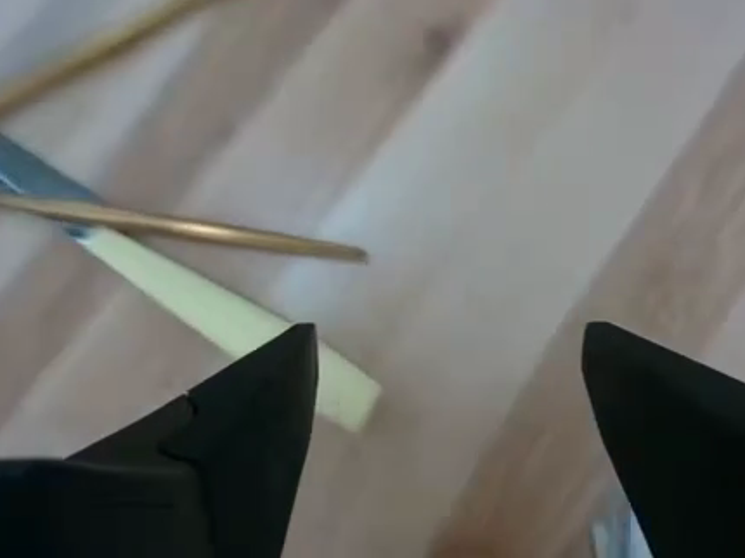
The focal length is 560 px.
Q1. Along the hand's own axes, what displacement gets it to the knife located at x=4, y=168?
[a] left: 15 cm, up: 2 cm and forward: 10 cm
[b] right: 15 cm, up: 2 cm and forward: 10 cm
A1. [a]

